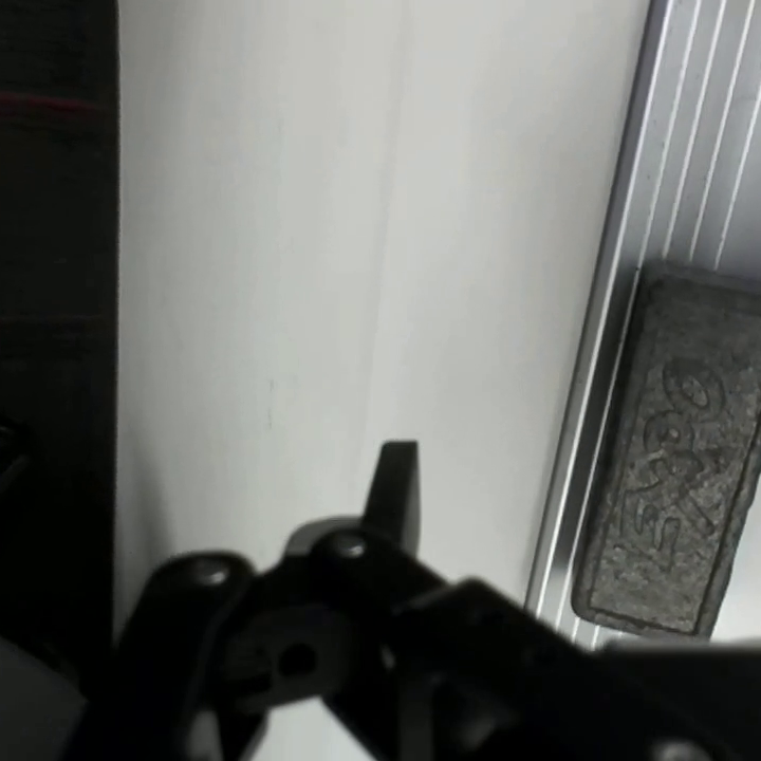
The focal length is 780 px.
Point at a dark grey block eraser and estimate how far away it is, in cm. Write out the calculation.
Location: (716, 326)
Edge pixels: (607, 436), (759, 472)
Span in the image = √((759 − 607)² + (472 − 436)²) = 156 px
Physical span ≈ 4.9 cm
Distance from the camera = focal length × physical span ÷ span in the image = 780 × 4.9 ÷ 156 = 24.5 cm
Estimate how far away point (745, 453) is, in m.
0.24
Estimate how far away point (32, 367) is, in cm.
110.3
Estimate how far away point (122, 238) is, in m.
1.08
